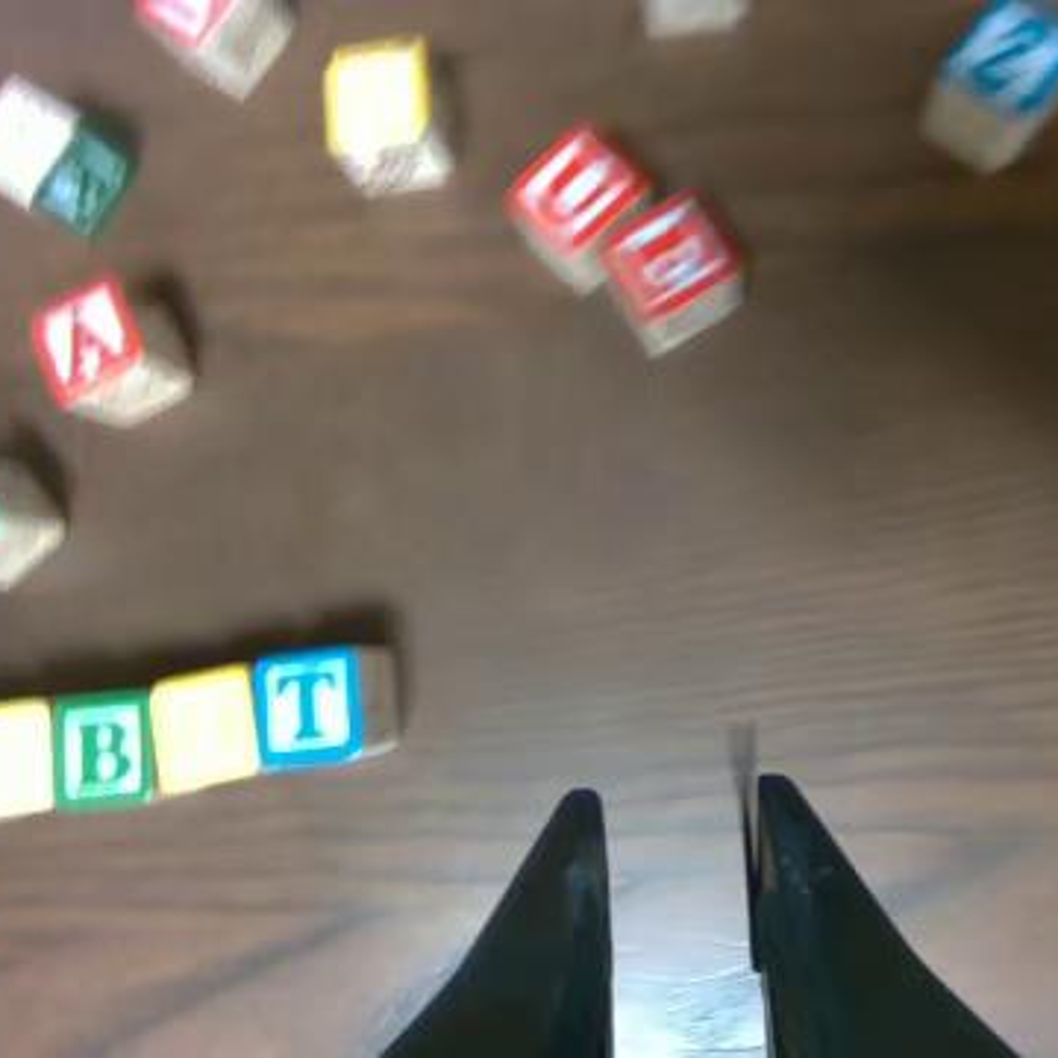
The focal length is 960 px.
If a vertical crop line were drawn between the plain yellow cube at pixel x=207, y=753 and the red-lettered cube at pixel x=586, y=189, which side, left or right, should you keep to retain the plain yellow cube at pixel x=207, y=753?
a) left b) right
a

In the camera's image, would moving the plain yellow cube at pixel x=207, y=753 straight to the left head it toward the red-lettered cube at pixel x=586, y=189?
a) yes b) no
b

